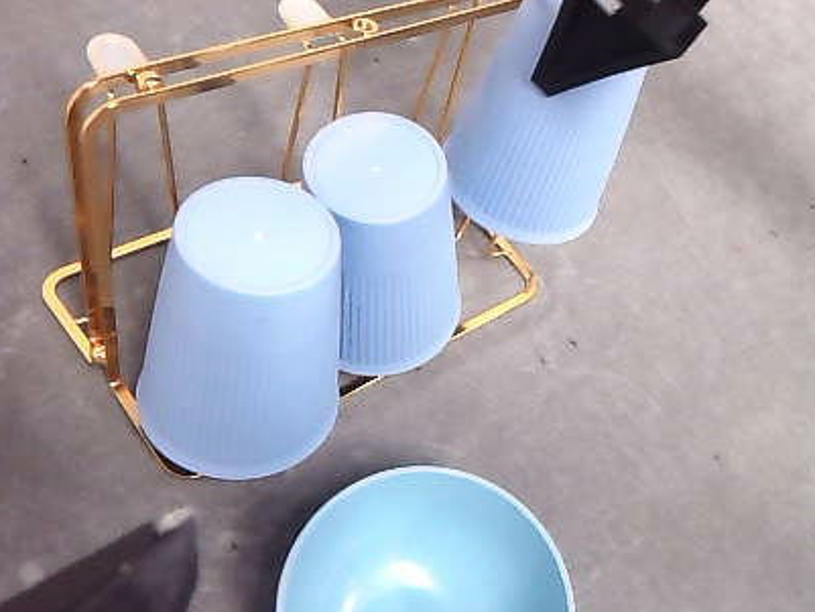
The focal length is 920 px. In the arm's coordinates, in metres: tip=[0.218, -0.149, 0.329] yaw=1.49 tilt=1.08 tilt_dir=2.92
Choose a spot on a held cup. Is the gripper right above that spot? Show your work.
Held cup: pixel (541, 135)
Where the gripper would land: below the picture
Error right in the picture ≈ 0.036 m
Error up in the picture ≈ 0.268 m
Picture right, in the arm's axes = (cos(yaw), sin(yaw)) = (cos(1.49), sin(1.49)) = (0.081, 0.997)
Picture up, in the arm's axes = (-sin(yaw), cos(yaw)) = (-0.997, 0.081)
Move = error right × picture right + error up × picture up = 0.036 × (0.081, 0.997) + 0.268 × (-0.997, 0.081) = (-0.264, 0.058) m
New position = tip + move = (0.218, -0.149) + (-0.264, 0.058) = (-0.046, -0.091) m
Length of the move = √((-0.264)² + 0.058²) = 0.270 m
Lined up (within 0.02 m)? 0.270 ≥ 0.02, so no
